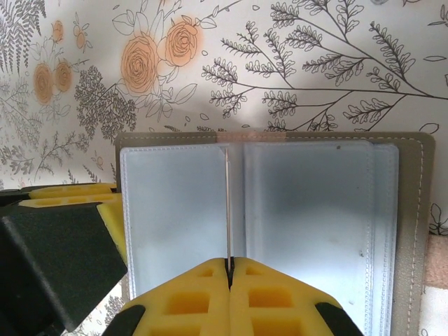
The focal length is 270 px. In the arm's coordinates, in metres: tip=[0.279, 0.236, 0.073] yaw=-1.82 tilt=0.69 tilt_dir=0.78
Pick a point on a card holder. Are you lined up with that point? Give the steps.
Card holder: pixel (413, 232)
Where the gripper would land if lowered vertically: (283, 233)
Offset right in the image ~ 0.051 m
Offset up in the image ~ 0.006 m
Image right, in the arm's axes = (cos(yaw), sin(yaw)) = (cos(-1.82), sin(-1.82)) = (-0.247, -0.969)
Image up, in the arm's axes = (-sin(yaw), cos(yaw)) = (0.969, -0.247)
Move = offset right * image right + offset up * image up = 0.051 * (-0.247, -0.969) + 0.006 * (0.969, -0.247) = (-0.007, -0.051) m
New position = tip + move = (0.279, 0.236) + (-0.007, -0.051) = (0.272, 0.185) m
Length of the move = sqrt((-0.007)**2 + (-0.051)**2) = 0.051 m
Lined up (within 0.02 m)? 0.051 >= 0.02, so no
